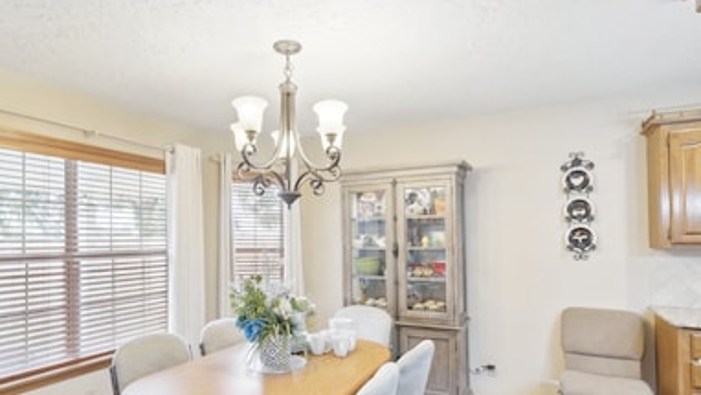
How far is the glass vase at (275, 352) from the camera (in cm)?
218.4
